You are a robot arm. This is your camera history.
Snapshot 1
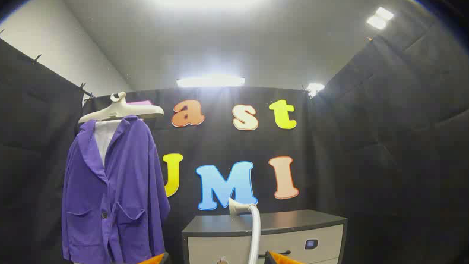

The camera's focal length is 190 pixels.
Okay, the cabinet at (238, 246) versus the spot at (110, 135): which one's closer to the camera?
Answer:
The cabinet at (238, 246)
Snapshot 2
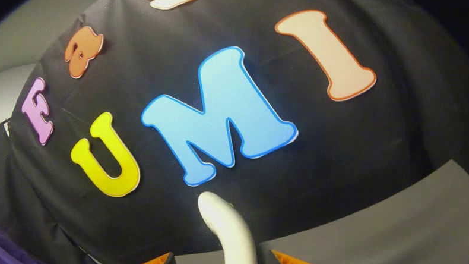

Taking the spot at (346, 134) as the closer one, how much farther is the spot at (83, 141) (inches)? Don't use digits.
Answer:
Four inches
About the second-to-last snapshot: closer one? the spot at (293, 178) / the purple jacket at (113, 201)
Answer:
The purple jacket at (113, 201)
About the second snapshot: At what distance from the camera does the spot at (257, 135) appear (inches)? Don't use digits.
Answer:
Nineteen inches
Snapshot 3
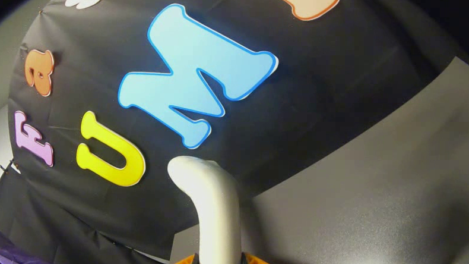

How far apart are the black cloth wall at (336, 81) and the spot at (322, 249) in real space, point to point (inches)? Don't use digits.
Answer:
Sixteen inches
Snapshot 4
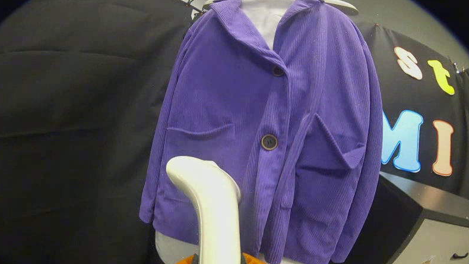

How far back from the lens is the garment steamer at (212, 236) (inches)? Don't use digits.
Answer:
Four inches
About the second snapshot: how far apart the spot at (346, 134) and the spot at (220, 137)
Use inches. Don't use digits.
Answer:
Thirteen inches
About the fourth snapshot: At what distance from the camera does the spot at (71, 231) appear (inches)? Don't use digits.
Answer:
Twenty inches
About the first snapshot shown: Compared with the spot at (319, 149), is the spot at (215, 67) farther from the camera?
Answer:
Yes
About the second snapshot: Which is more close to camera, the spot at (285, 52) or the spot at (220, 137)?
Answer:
The spot at (285, 52)
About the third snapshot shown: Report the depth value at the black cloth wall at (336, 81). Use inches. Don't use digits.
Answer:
Fifteen inches
